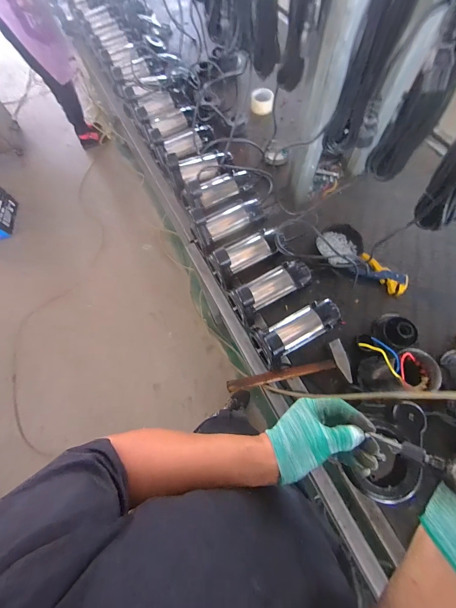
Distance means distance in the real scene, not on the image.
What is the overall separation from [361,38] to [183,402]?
1.464m

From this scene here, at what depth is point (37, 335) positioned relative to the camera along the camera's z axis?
1579mm

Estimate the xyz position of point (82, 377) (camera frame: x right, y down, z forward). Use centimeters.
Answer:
(-87.5, 44.2, 146.8)

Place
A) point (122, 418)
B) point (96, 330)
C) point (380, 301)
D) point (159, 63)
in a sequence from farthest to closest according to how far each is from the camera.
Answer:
point (96, 330) → point (122, 418) → point (159, 63) → point (380, 301)

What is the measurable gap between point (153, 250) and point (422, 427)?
168.1 cm

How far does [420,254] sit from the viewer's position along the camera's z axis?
0.776 m

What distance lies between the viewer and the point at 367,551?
0.525m

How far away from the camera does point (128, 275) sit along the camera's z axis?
1.714 metres

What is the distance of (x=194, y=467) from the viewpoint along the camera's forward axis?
319mm

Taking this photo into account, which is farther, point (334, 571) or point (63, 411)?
point (63, 411)

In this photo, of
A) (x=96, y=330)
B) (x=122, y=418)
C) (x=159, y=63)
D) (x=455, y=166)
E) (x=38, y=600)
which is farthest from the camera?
(x=96, y=330)

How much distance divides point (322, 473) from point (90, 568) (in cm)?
56.8

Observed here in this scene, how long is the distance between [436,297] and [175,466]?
2.726 feet

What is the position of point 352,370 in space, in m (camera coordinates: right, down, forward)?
(0.332, 0.178, 0.653)

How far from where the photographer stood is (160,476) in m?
0.315

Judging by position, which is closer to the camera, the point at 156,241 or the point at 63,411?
the point at 63,411

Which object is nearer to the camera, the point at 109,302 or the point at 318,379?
the point at 318,379

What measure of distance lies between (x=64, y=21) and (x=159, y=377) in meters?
1.892

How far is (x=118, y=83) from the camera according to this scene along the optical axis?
3.105 ft

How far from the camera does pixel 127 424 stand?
4.300ft

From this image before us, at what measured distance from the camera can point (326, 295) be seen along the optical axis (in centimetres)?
73.2

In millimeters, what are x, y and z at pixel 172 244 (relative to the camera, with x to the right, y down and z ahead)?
(-382, -416, 1693)

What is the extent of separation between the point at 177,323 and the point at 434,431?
1.293m
